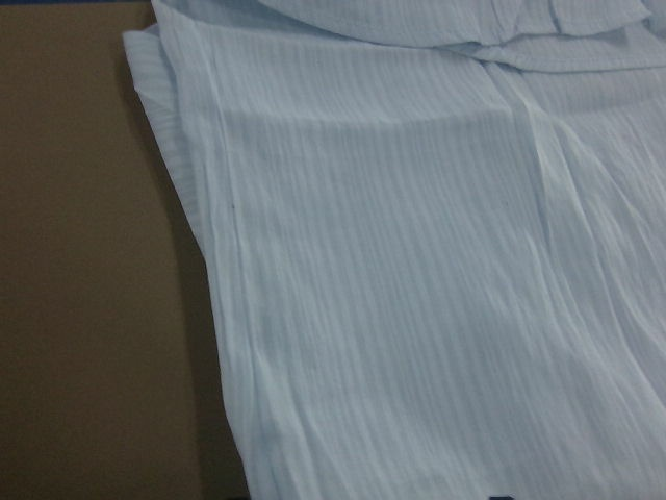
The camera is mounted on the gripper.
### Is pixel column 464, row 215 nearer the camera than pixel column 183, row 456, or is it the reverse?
pixel column 183, row 456

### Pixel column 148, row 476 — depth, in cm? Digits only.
15.8

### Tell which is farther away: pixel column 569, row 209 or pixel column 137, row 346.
pixel column 569, row 209

